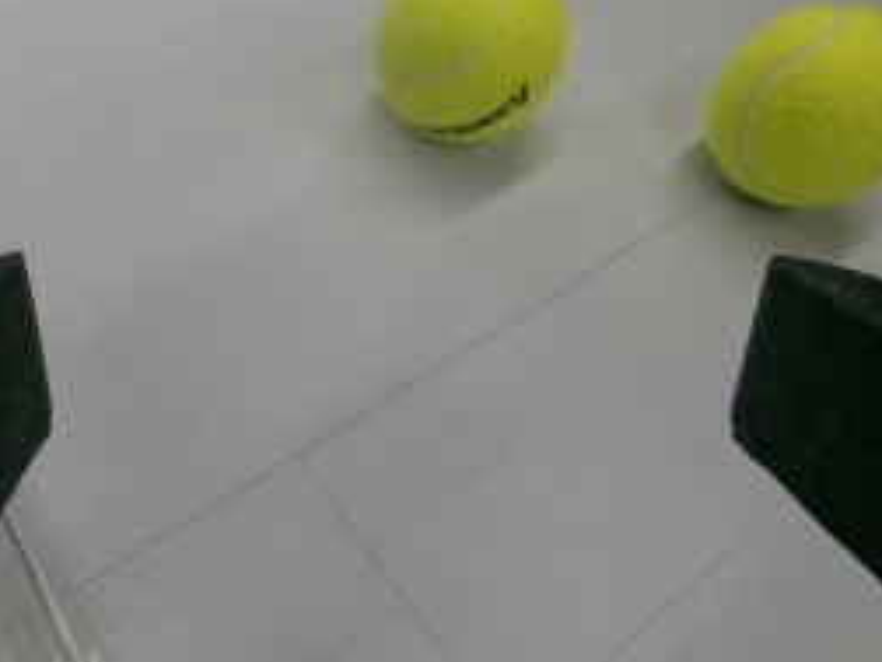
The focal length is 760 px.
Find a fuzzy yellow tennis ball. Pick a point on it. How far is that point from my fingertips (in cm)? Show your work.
Where the fingertips would meet: at (376, 321), depth ≈ 10.8 cm
Fuzzy yellow tennis ball: at (824, 85), depth ≈ 23.3 cm
Forward = object depth - fingertip depth = 23.3 - 10.8 = 12.5 cm
Right of the fingertips ≈ 14.4 cm
Down from the fingertips ≈ -7.8 cm
Distance = sqrt(forward^2 + right^2 + down^2) = sqrt(12.5^2 + 14.4^2 + (-7.8)^2) = 20.6 cm
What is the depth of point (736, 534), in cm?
21.4
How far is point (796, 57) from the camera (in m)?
0.238
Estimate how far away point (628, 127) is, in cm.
29.9
